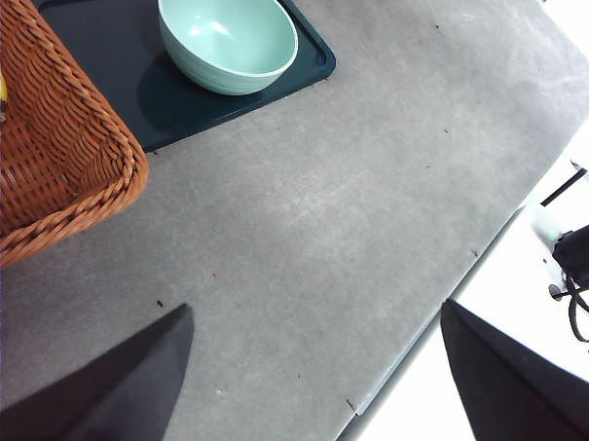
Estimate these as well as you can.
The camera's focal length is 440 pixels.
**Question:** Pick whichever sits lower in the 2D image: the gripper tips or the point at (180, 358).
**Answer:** The point at (180, 358).

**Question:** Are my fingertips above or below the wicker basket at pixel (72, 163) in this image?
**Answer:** Below.

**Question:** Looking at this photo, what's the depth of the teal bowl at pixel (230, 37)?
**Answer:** About 43.3 cm.

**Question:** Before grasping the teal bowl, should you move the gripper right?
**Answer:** No.

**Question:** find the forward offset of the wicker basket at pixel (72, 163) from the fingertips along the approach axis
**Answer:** About 18.8 cm.

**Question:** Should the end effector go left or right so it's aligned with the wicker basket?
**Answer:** Left.

